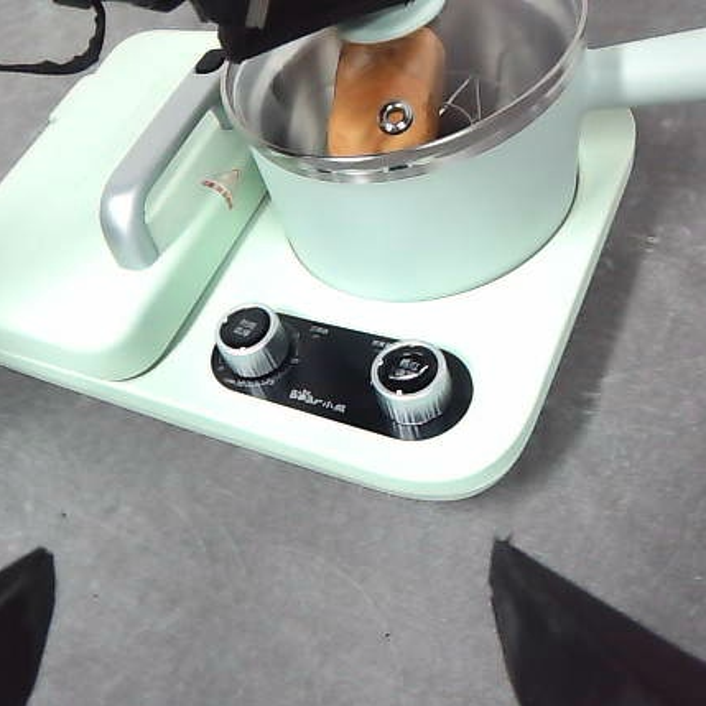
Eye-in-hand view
<question>how to center the jaws on the potato seen at (387, 91)? left or right, up or down, how much
(in meters)</question>
<answer>0.050 m to the right, 0.077 m up</answer>
<question>Tell me the distance between the camera and the potato seen at (387, 91). (in meters)</question>
<answer>0.325 m</answer>
